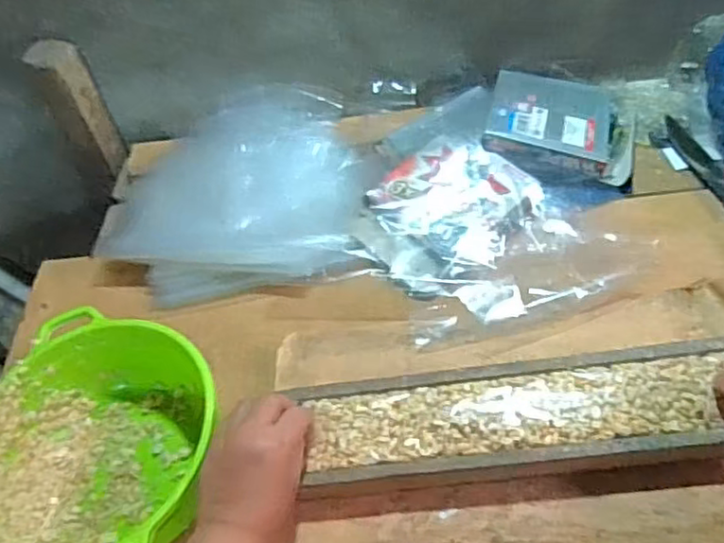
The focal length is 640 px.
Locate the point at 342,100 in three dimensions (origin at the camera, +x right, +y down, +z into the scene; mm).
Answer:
(-24, -213, 805)

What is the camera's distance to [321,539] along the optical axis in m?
0.54

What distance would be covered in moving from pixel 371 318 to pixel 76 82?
46.7 centimetres

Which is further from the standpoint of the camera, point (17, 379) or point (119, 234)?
point (119, 234)

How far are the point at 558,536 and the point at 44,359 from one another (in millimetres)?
471

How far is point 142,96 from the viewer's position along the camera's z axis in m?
0.86

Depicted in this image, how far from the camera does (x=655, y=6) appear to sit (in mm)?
669

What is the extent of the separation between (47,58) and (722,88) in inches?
29.78

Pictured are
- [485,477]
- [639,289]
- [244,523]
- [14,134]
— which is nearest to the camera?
[244,523]

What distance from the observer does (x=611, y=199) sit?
662 millimetres

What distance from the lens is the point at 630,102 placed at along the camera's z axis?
708 mm

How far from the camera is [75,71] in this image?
78.7 cm

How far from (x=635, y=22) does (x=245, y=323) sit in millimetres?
537

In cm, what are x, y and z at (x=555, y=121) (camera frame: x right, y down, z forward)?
(21.7, -16.9, 70.6)

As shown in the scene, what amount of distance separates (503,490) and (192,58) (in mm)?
612

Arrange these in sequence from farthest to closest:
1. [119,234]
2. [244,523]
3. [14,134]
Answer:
[14,134] → [119,234] → [244,523]

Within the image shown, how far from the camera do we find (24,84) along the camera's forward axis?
840 mm

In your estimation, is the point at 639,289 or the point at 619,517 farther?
the point at 639,289

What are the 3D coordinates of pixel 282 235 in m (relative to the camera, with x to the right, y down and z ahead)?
(-0.087, -0.040, 0.721)

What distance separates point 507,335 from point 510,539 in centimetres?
17.8

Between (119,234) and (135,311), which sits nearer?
(135,311)

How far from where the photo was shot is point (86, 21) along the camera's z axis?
0.76 m

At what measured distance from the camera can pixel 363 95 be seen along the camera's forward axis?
2.642ft
